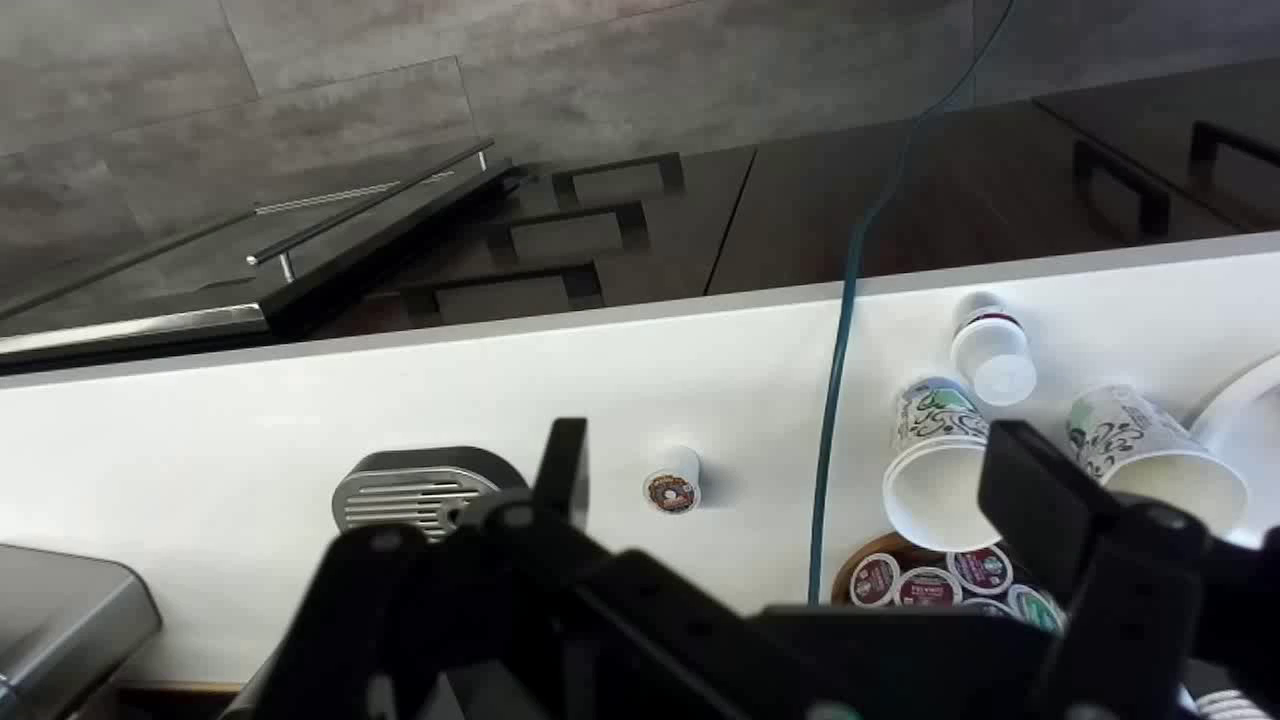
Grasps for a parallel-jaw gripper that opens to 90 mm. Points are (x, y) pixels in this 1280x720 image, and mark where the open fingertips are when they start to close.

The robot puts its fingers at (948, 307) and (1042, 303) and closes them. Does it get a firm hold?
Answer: No

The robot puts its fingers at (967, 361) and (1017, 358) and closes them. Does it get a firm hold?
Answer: No

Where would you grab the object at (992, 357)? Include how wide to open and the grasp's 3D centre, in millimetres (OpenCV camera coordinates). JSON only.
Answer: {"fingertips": [[947, 361], [1038, 358]], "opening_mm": 57, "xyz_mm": [235, -2, 496]}

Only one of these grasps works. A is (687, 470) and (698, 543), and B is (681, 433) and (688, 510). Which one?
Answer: B

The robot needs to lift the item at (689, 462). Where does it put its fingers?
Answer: [[639, 461], [714, 484]]

